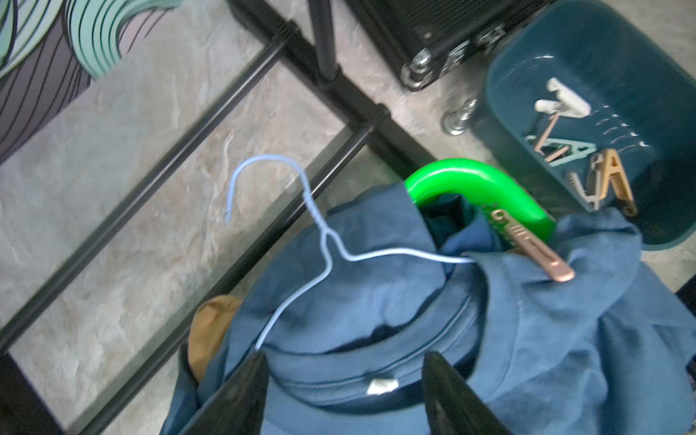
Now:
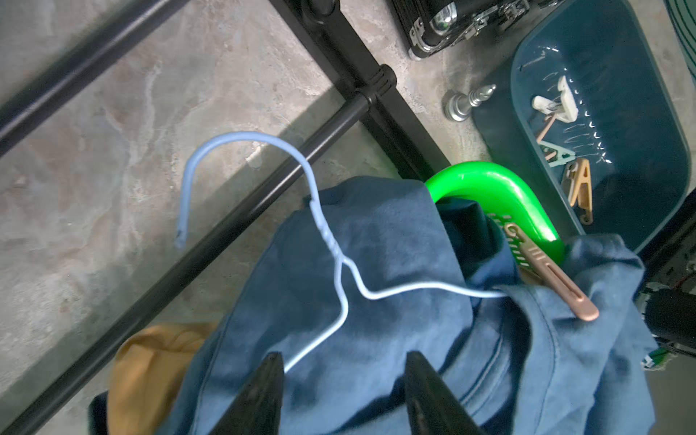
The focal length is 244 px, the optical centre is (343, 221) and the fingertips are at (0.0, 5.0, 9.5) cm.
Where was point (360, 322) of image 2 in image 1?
[342, 276]
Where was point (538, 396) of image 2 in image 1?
[504, 344]
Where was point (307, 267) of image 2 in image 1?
[314, 248]
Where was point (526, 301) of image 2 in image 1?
[489, 263]
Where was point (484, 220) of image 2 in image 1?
[467, 208]
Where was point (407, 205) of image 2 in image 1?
[387, 197]
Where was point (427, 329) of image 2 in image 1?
[395, 282]
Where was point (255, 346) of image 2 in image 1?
[273, 292]
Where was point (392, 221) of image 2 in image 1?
[374, 210]
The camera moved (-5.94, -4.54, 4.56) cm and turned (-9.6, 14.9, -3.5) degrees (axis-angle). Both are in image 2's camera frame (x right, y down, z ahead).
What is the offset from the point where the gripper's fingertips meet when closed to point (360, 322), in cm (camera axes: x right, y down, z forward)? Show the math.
Same point in image 1: (342, 276)
Lens distortion: small
With the camera's turn undone = (342, 276) rotated by (9.6, -14.9, 3.5) degrees = (275, 233)
Disparity in y = 233 - 322 = -89 px
Pixels from centre = 233 - 221 = 12 px
Depth = (focal length * move down - pixels from centre * move ahead) / disparity = (244 * (-4.54) - 12 * 4.56) / (-89) = (-1107.76 - 54.72) / (-89) = -1162.48 / (-89) = 13.1 cm
Right of the camera ~ 0.9 cm
Down from the camera ~ 5.0 cm
Offset = (right, down, depth) - fingertips = (0.9, 5.0, 13.1) - (0.0, 5.0, 9.5) = (0.9, 0.0, 3.6) cm
Between the fingers? no
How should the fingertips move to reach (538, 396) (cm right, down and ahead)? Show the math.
Same point in image 1: (504, 344)
Lens distortion: small
With the camera's turn undone = (504, 344) rotated by (9.6, -14.9, 3.5) degrees = (413, 292)
Disparity in x = 413 - 538 = -125 px
Pixels from centre = 413 - 343 = 70 px
Depth = (focal length * move right - pixels from centre * move ahead) / disparity = (244 * (-5.94) - 70 * 4.56) / (-125) = (-1449.36 - 319.2) / (-125) = -1768.56 / (-125) = 14.1 cm
Right of the camera ~ 11.3 cm
Down from the camera ~ 9.4 cm
Offset = (right, down, depth) - fingertips = (11.3, 9.4, 14.1) - (0.0, 5.0, 9.5) = (11.3, 4.4, 4.6) cm
Between the fingers? no
